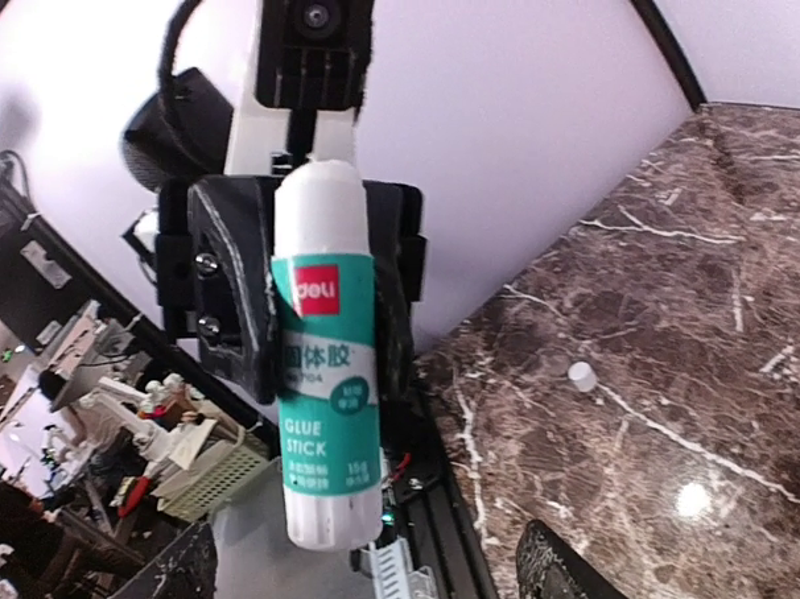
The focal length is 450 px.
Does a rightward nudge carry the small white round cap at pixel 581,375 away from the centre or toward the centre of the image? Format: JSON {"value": "away from the centre"}
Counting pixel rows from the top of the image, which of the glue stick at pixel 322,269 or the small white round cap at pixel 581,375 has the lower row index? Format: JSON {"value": "the glue stick"}
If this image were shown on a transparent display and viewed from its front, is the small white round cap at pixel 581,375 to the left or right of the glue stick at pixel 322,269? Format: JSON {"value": "right"}
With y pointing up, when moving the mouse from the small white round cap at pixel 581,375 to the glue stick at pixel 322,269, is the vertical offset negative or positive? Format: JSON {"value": "positive"}
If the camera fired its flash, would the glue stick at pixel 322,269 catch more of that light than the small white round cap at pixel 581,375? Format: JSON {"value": "yes"}
